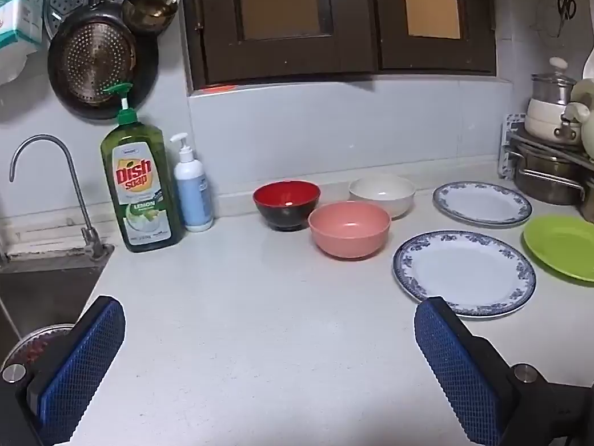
the red bowl at column 284, row 214 width across - 9.9 centimeters.
point-to-point distance the dish soap bottle at column 135, row 162–the red bowl at column 284, row 214 - 25.8 centimeters.
direct distance the blue-patterned plate at column 481, row 275–the pink bowl at column 345, row 224 - 23.8 centimeters.
deeper of the blue-patterned plate at column 481, row 275 and the dish soap bottle at column 135, row 162 - The dish soap bottle.
